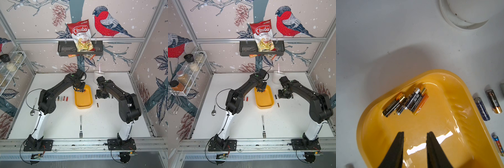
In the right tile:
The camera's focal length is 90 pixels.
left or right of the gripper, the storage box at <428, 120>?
right
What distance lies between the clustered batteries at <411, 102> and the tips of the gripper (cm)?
7.8
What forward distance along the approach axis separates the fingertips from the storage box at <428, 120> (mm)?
76
